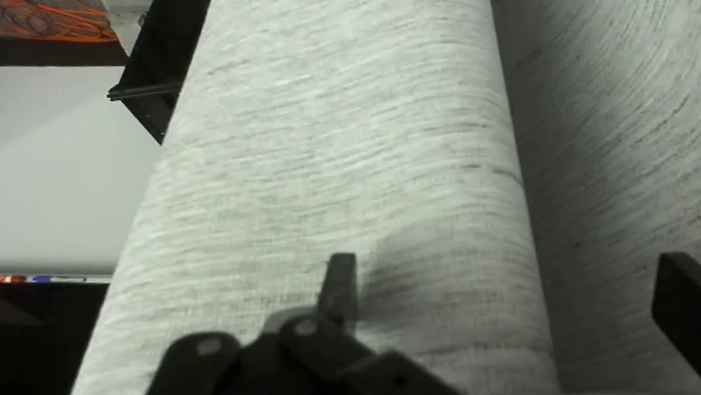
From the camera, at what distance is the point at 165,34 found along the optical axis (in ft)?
5.814

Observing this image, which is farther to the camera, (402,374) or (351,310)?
(351,310)

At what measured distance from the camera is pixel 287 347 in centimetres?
11.1

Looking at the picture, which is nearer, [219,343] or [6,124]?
[219,343]

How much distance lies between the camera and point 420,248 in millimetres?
165

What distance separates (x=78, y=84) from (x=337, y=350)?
2.343 meters

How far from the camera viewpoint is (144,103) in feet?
5.328

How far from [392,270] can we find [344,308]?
0.123 ft

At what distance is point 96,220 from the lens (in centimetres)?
179.7

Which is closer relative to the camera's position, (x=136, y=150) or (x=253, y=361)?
(x=253, y=361)

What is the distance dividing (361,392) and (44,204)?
2034 mm

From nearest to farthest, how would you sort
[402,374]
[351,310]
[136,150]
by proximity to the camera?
[402,374] < [351,310] < [136,150]

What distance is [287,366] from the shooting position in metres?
0.114

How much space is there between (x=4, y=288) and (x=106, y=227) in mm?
328

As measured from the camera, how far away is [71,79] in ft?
7.204

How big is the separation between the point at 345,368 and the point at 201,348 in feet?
0.098

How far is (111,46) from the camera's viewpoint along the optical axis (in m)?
2.269

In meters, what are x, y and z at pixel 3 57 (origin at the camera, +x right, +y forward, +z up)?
(-1.377, 2.333, 0.557)

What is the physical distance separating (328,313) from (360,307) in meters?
0.037

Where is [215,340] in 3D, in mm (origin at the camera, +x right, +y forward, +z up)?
(-26, 111, -28)

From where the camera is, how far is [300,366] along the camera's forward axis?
108mm

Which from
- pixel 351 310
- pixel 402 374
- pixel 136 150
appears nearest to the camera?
pixel 402 374

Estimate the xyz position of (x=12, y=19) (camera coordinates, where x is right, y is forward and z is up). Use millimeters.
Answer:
(-1322, 2298, 701)
